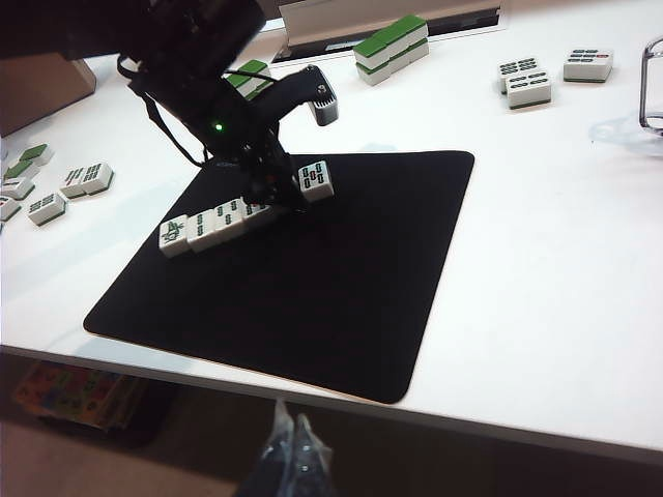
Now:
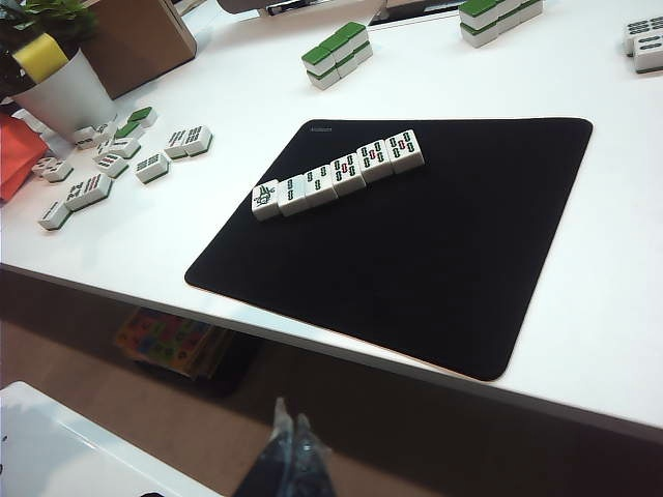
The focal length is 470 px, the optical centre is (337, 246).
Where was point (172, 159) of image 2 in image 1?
[69, 199]
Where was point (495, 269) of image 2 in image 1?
[395, 294]
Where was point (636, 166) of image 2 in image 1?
[512, 192]
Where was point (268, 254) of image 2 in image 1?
[174, 293]
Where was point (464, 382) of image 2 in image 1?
[370, 407]
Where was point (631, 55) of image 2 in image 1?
[504, 93]
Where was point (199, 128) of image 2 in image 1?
[98, 166]
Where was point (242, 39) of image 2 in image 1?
hidden
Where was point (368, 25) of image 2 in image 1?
[270, 63]
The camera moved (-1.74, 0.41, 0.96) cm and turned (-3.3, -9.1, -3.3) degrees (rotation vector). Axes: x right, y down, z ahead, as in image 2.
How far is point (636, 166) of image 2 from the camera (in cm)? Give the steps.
Same point in image 1: (512, 192)
Lens distortion: small
Without the rotation = (512, 192) rotated by (3.3, 9.1, 3.3) degrees = (609, 172)
Disparity in x = 609 - 636 = -27 px
Pixels from centre = 609 - 337 = 272 px
Depth = (focal length * move right - pixels from centre * move ahead) / disparity = (470 * (-1.74) - 272 * 0.96) / (-27) = (-817.8 - 261.12) / (-27) = -1078.92 / (-27) = 40.0 cm
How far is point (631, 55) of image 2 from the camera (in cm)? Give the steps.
Same point in image 1: (504, 93)
Lens distortion: small
Without the rotation = (504, 93) rotated by (3.3, 9.1, 3.3) degrees = (609, 63)
Disparity in x = 609 - 631 = -22 px
Pixels from centre = 609 - 337 = 272 px
Depth = (focal length * move right - pixels from centre * move ahead) / disparity = (470 * (-1.74) - 272 * 0.96) / (-22) = (-817.8 - 261.12) / (-22) = -1078.92 / (-22) = 49.0 cm
